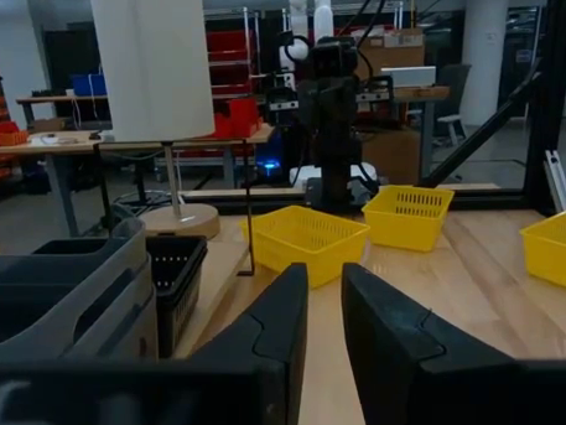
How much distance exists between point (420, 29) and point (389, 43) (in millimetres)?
212

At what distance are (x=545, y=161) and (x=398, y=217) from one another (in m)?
0.33

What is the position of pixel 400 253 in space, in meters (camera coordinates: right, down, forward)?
(0.176, 0.061, 0.593)

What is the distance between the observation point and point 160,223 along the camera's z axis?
68.5cm

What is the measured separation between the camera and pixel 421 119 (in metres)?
2.41

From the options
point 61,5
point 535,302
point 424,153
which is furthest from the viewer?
point 61,5

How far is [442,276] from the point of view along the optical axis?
52.0 centimetres

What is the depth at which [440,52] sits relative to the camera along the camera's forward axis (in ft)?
14.96

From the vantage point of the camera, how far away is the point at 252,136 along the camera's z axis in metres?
2.29

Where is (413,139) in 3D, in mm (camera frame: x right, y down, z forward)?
(813, -456, 2481)

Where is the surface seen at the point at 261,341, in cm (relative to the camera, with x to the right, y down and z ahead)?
(-0.3, 2.0, 6.4)

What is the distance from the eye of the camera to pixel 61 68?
477.0 cm

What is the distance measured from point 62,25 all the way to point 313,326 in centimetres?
543.7

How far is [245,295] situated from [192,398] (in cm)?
47.6

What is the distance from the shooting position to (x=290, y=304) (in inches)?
3.08

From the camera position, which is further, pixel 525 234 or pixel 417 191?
pixel 417 191

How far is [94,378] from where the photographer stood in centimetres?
3.4

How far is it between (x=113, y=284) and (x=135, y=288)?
17 millimetres

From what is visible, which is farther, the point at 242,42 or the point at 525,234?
the point at 242,42

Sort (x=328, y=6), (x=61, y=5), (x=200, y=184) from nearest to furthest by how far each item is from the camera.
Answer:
(x=328, y=6)
(x=200, y=184)
(x=61, y=5)

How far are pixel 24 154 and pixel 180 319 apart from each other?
8.207 feet

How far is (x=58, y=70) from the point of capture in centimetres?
477.4

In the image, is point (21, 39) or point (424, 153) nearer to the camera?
point (424, 153)
